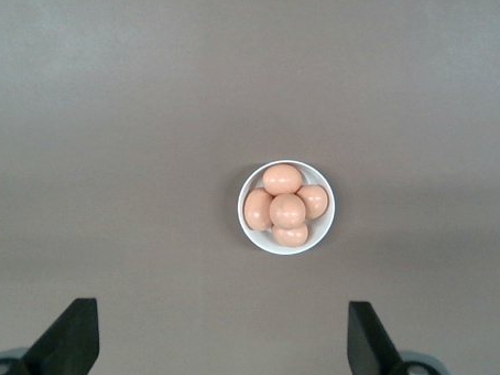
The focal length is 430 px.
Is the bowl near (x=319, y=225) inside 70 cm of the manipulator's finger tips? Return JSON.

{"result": true}

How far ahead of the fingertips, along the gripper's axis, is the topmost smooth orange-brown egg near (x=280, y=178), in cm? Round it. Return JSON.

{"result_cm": 35}

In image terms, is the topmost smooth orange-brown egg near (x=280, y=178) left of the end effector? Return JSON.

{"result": false}

